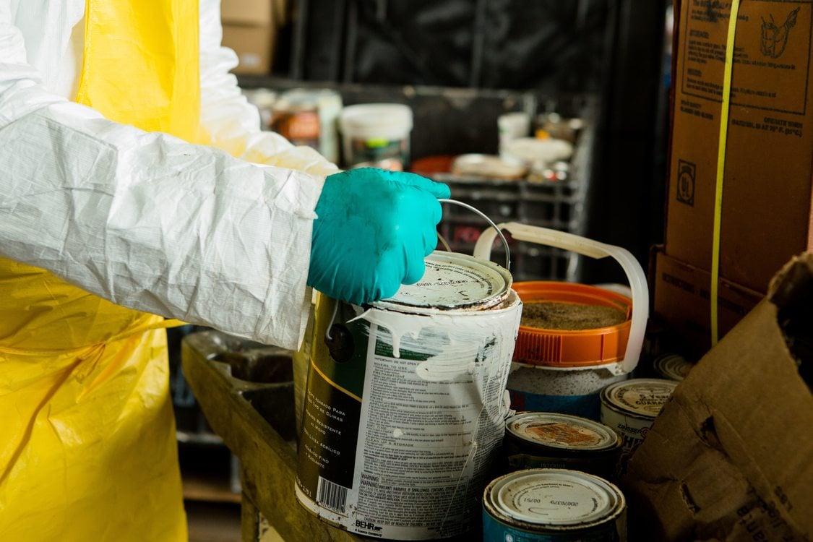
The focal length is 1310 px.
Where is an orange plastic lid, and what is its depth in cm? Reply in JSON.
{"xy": [572, 340], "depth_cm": 116.8}
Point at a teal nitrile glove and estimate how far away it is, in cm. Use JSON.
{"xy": [372, 233], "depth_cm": 104.8}
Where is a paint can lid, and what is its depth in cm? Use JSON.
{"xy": [555, 496], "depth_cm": 100.2}
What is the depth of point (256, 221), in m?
1.053
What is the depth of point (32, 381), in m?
1.304
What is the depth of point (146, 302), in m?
1.082
